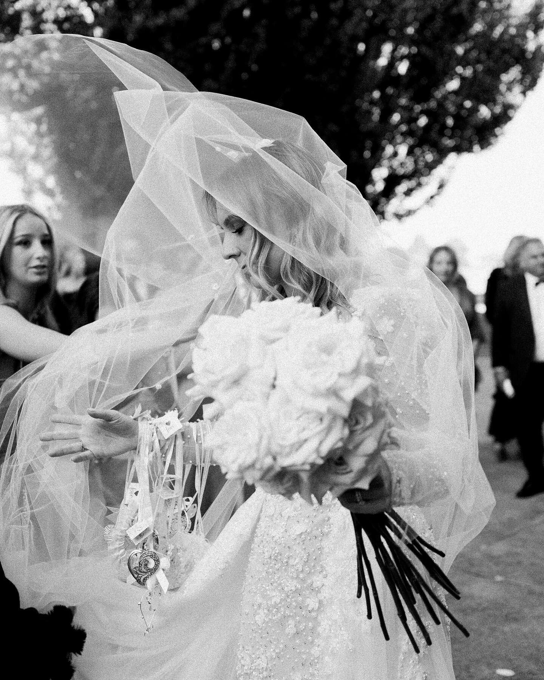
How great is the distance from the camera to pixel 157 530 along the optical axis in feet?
7.31

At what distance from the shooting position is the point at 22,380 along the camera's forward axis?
2438mm

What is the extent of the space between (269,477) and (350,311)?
839mm

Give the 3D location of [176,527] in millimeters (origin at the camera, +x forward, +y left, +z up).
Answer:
(2271, 279, -552)

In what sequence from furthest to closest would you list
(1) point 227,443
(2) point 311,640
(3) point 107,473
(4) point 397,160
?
(4) point 397,160 > (3) point 107,473 > (2) point 311,640 > (1) point 227,443

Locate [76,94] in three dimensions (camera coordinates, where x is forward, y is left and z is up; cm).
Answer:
(253, 64, 80)

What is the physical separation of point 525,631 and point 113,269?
2.88 m

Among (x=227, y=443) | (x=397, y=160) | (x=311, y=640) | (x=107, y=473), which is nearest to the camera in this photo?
(x=227, y=443)

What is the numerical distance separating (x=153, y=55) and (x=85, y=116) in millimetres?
323

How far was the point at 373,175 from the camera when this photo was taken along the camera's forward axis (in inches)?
527

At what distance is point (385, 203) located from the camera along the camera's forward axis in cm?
1388

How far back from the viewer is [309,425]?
1350 millimetres

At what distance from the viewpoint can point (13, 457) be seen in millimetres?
2326

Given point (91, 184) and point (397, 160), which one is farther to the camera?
point (397, 160)

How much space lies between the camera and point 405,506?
188 cm

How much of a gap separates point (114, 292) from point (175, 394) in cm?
39

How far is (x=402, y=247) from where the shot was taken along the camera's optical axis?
7.37ft

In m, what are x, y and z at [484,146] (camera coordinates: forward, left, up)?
(13.58, -3.73, 3.40)

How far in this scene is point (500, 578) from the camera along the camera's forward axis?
4.64 metres

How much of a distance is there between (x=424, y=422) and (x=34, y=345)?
1594 mm

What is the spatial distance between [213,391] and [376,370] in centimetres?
37

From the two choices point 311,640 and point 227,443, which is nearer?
point 227,443
